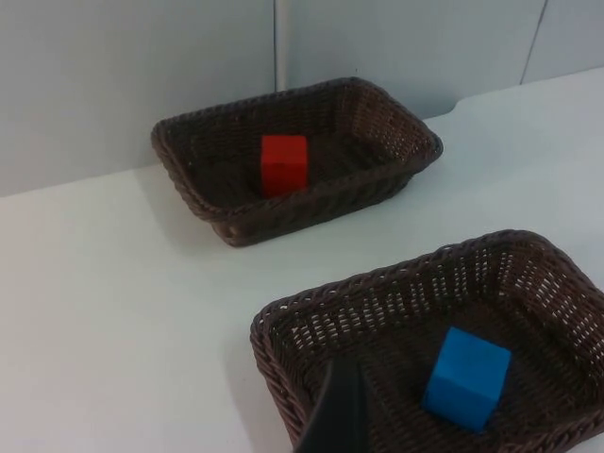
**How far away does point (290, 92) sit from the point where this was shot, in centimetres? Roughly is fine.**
71 cm

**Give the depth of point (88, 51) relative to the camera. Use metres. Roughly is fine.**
0.59 m

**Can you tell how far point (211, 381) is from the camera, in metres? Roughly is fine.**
0.49 m

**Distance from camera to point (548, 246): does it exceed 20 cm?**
yes

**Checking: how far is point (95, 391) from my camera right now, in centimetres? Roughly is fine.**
48 cm

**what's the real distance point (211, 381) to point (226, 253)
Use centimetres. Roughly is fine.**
15 cm

